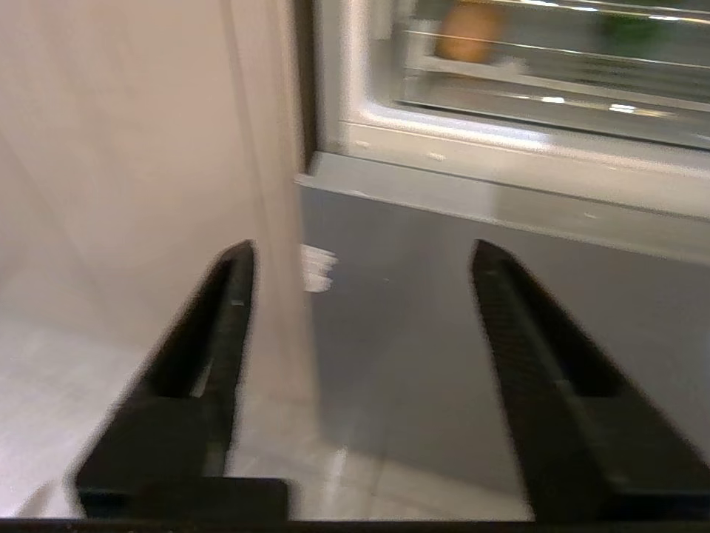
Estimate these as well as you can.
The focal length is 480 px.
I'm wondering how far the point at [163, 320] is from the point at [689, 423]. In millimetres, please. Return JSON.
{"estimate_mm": 946}
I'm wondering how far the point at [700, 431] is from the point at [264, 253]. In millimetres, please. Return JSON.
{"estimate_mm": 675}
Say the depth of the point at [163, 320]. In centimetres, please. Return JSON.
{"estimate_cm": 101.7}
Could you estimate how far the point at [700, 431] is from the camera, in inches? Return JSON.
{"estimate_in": 27.6}
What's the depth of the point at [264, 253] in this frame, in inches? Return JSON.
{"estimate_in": 28.8}
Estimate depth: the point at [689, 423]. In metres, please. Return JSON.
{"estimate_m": 0.694}
